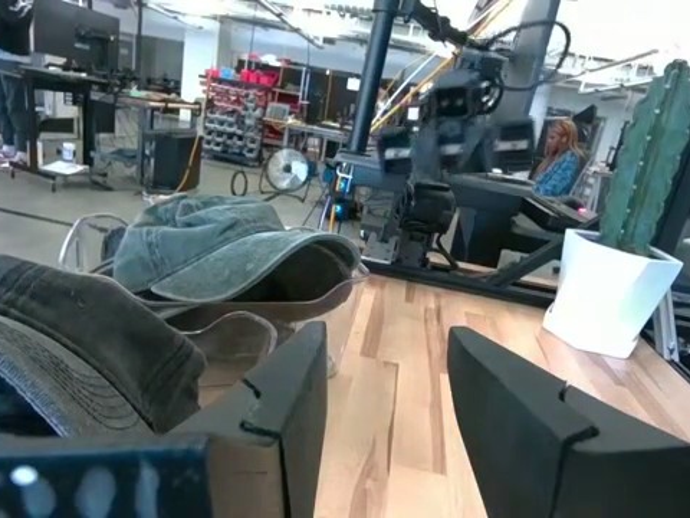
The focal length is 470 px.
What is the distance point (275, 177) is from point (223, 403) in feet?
11.716

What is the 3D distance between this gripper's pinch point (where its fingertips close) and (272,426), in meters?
0.052

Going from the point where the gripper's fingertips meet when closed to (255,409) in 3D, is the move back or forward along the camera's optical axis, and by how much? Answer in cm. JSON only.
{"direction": "back", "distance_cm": 4.3}

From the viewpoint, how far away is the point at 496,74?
0.567 m

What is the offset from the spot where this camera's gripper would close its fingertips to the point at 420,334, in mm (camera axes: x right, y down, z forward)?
(78, 69, 441)

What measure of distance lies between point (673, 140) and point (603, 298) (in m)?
0.202

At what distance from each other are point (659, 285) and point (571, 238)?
0.116 metres

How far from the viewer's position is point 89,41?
9.025 feet

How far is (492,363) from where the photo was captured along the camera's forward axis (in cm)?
8.4

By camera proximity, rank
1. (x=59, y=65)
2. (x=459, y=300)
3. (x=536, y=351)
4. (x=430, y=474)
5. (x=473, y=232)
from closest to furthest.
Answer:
(x=430, y=474)
(x=536, y=351)
(x=459, y=300)
(x=473, y=232)
(x=59, y=65)

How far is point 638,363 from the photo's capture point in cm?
58.1

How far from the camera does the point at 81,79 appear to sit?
277.9 cm

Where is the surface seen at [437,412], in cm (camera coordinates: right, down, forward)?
(8.1, 13.4, 40.5)

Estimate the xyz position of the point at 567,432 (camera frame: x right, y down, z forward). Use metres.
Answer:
(0.029, 0.023, 0.060)

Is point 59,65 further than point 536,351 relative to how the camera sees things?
Yes

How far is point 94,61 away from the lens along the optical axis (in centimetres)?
281.2

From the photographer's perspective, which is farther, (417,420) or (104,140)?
(104,140)

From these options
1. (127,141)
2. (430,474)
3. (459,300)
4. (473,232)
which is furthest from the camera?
(127,141)

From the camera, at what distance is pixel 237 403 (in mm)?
67

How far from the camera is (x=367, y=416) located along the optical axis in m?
0.383

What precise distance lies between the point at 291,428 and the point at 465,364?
1.65 inches

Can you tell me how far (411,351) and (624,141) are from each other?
0.381m

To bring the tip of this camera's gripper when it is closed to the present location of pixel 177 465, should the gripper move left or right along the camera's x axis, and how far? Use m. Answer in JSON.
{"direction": "left", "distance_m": 0.025}

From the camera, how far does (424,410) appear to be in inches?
15.89

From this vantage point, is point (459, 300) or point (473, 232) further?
point (473, 232)

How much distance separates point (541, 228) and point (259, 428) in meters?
1.016

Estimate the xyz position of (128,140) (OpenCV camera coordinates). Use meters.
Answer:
(-1.528, -0.837, 3.308)
